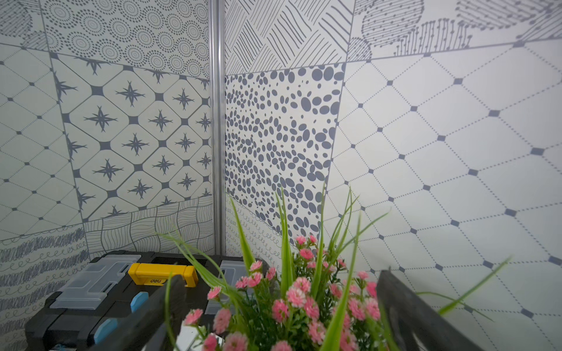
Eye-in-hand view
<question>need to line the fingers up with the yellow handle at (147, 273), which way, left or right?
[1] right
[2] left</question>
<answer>[2]</answer>
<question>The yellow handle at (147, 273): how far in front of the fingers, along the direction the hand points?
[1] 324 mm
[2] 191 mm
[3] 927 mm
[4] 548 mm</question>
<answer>[2]</answer>
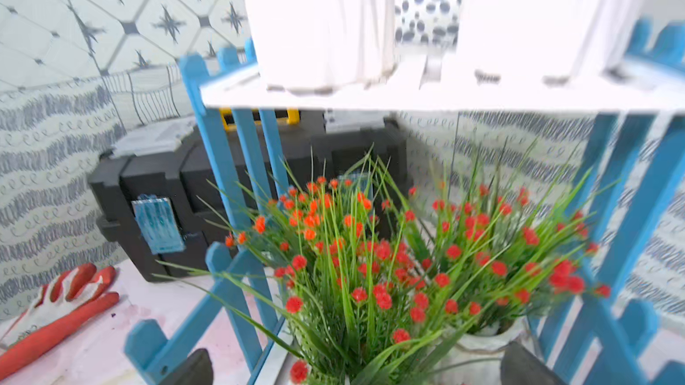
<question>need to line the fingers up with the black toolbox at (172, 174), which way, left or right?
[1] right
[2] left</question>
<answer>[2]</answer>
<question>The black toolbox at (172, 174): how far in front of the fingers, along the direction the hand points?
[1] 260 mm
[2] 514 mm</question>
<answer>[1]</answer>
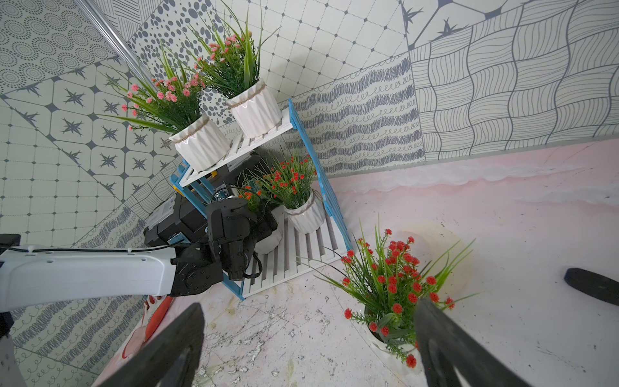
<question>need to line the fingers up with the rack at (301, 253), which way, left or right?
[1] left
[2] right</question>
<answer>[1]</answer>
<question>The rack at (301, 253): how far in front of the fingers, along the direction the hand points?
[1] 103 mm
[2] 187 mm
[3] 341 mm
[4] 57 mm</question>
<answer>[3]</answer>
